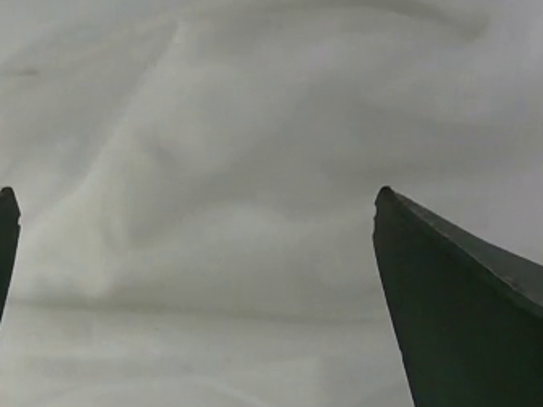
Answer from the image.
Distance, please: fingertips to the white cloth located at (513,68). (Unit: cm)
12.8 cm

